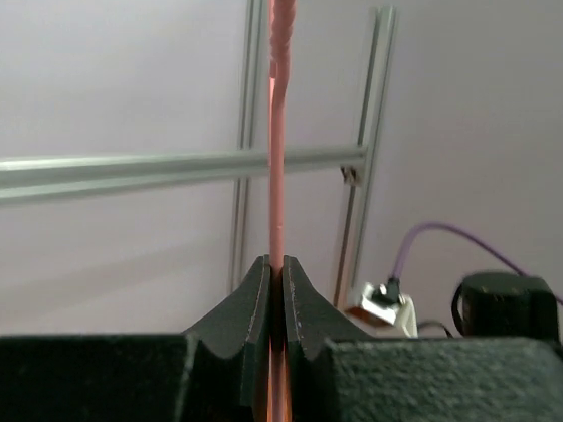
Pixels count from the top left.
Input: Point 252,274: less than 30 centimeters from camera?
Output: yes
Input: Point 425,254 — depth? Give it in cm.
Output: 69.6 centimeters
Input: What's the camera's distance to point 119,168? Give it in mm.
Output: 351 millimeters
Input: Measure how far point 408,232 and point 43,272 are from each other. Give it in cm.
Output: 64.0 centimeters
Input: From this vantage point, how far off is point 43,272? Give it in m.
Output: 0.671 meters
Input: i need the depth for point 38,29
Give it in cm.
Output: 58.3 centimeters
